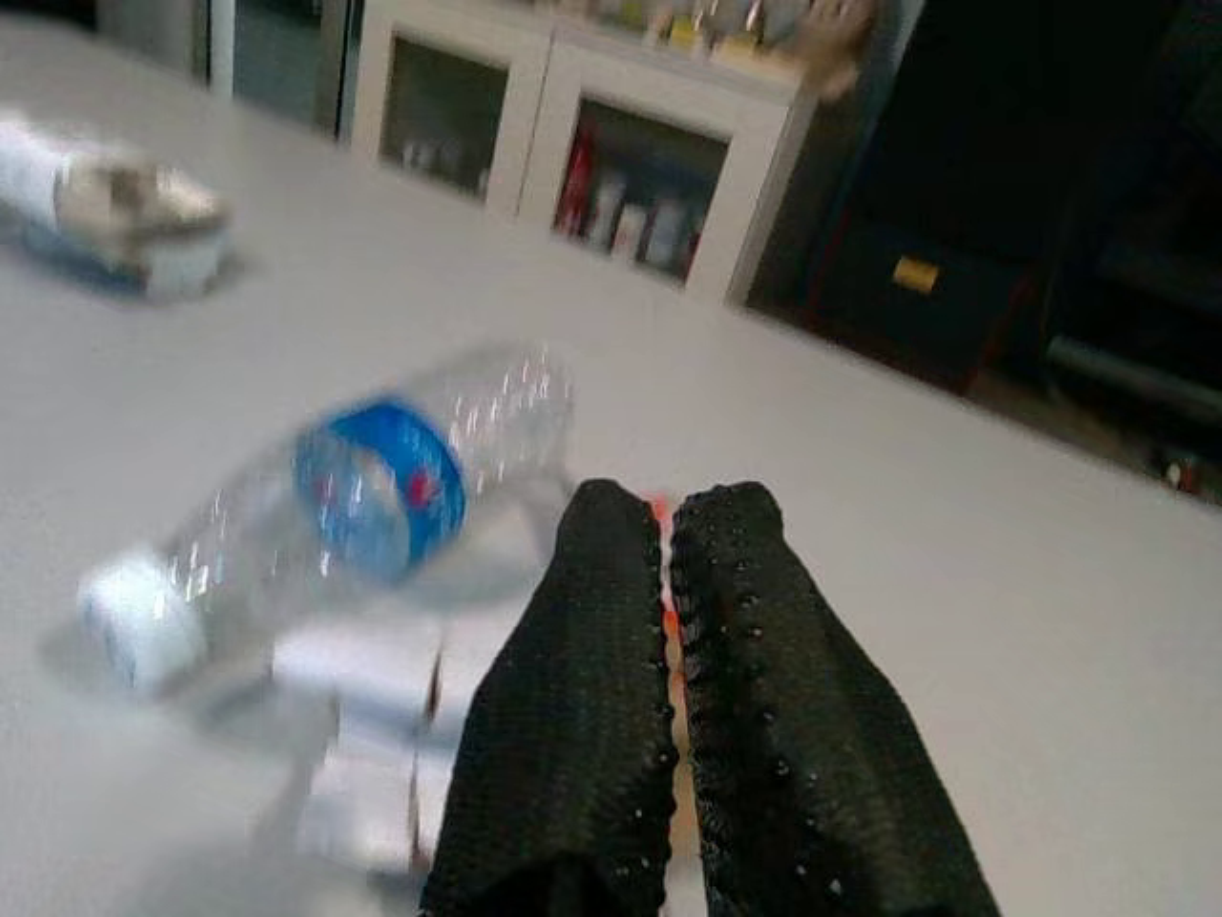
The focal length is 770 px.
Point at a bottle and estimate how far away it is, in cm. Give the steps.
Location: (325, 524)
Opposite edges: (98, 634), (569, 398)
Apparent span = sqrt((569 - 98)^2 + (634 - 398)^2) = 527 px
True span: about 15.3 cm
Distance = focal length * true span / apparent span = 770 * 15.3 / 527 = 22.4 cm
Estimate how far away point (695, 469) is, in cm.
35.8
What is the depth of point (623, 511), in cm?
9.1
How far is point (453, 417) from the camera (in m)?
0.232
